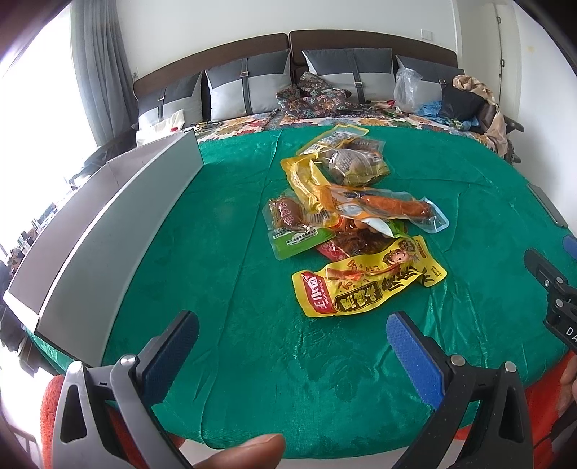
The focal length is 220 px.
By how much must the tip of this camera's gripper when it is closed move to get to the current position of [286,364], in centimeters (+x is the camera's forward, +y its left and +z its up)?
(3.7, 0.4, -6.2)

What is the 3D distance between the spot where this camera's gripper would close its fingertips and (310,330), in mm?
70

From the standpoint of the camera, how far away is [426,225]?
9.88 inches

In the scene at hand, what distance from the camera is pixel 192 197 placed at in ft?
1.24

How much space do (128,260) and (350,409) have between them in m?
0.33

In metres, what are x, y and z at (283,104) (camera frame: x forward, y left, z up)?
(0.945, 0.038, 0.724)

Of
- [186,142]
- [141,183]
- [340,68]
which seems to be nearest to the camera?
[141,183]

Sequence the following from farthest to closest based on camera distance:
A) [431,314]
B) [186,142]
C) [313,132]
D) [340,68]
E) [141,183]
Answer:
1. [340,68]
2. [313,132]
3. [186,142]
4. [141,183]
5. [431,314]

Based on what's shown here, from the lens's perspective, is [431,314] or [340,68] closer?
[431,314]

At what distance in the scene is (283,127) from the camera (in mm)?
869

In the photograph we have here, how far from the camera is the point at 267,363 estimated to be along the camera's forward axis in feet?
0.56

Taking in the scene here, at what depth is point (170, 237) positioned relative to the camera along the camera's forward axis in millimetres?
304

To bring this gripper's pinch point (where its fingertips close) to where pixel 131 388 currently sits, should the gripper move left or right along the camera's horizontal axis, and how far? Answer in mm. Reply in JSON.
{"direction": "left", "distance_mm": 51}

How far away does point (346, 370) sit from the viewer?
157mm

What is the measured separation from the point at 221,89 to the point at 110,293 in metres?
1.36

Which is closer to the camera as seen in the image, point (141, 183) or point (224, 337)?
point (224, 337)

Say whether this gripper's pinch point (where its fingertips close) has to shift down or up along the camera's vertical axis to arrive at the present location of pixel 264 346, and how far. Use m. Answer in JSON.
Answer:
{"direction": "down", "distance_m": 0.052}

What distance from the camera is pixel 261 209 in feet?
1.05

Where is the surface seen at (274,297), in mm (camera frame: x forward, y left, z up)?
(216, 17, -48)

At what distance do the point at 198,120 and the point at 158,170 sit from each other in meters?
1.17

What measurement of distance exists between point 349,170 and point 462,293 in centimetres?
21.7

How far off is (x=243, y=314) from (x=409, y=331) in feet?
0.52

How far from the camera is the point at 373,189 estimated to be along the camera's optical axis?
0.973 ft

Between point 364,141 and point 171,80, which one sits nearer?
point 364,141

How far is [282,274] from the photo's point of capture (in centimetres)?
23.4

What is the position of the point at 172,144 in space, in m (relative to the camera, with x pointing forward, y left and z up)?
(0.351, 0.230, 0.202)

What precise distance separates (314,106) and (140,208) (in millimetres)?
977
